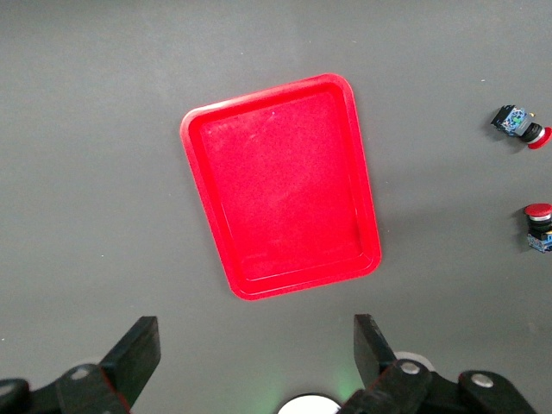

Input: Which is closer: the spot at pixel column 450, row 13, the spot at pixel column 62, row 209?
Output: The spot at pixel column 450, row 13
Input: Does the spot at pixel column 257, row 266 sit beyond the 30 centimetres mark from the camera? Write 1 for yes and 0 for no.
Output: 1
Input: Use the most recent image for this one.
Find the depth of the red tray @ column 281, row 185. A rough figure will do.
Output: Approx. 55 centimetres
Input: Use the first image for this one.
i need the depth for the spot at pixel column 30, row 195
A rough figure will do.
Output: Approx. 56 centimetres
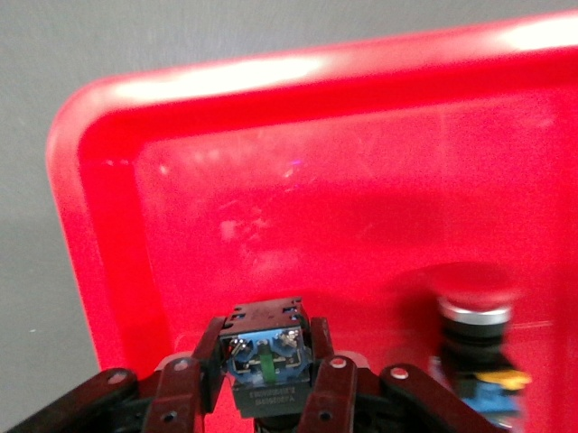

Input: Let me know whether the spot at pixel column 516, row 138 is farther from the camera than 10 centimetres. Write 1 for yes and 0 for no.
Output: 1
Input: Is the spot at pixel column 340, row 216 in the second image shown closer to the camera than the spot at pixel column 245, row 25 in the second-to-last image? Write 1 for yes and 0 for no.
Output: 1
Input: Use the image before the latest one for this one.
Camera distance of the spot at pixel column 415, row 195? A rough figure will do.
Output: Approx. 56 centimetres
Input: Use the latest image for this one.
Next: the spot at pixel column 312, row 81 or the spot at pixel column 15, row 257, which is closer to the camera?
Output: The spot at pixel column 312, row 81
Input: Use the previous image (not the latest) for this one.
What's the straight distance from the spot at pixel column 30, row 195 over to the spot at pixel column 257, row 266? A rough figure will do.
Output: Approx. 40 centimetres
